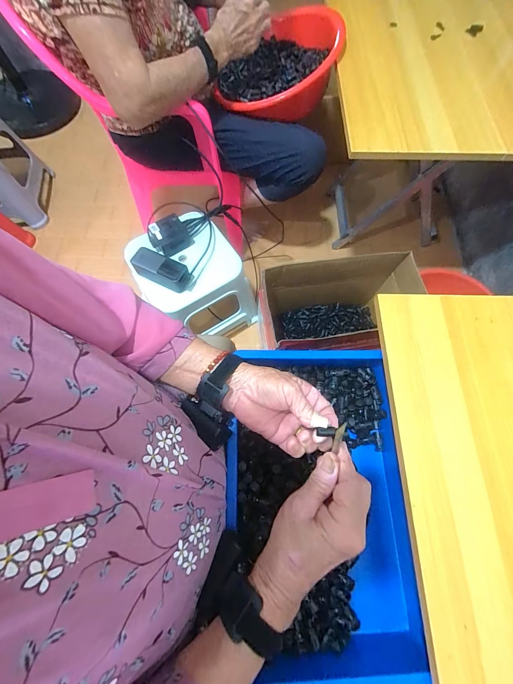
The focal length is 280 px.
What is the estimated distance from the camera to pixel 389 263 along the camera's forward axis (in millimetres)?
740

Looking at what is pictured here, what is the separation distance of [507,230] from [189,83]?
1020 mm

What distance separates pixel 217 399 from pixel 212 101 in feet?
2.476

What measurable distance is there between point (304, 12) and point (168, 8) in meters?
0.363

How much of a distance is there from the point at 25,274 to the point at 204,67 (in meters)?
0.611

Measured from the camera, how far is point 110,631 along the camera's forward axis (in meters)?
0.190

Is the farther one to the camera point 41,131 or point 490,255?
point 41,131

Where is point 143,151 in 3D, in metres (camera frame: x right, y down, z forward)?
(-0.283, -0.476, 0.710)

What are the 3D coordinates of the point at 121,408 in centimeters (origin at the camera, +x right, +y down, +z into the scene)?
(-11.5, 5.6, 24.1)

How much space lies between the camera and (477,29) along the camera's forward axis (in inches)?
26.60

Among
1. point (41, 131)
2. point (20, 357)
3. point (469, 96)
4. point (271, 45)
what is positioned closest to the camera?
point (20, 357)

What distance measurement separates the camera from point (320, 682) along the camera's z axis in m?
0.291

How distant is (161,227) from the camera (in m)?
0.713

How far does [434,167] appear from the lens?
776 millimetres

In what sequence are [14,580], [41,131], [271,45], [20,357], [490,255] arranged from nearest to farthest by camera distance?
[14,580]
[20,357]
[271,45]
[490,255]
[41,131]

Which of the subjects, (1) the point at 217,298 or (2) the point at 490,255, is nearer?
(1) the point at 217,298

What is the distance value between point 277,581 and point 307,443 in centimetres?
12.4

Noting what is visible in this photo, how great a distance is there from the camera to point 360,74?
73.1 cm

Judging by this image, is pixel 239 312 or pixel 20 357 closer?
pixel 20 357

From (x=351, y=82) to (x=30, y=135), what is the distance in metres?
1.497

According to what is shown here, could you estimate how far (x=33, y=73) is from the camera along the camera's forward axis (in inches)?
49.43

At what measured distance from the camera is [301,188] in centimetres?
77.4

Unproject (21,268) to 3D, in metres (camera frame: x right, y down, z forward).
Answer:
(-0.184, -0.057, 0.223)
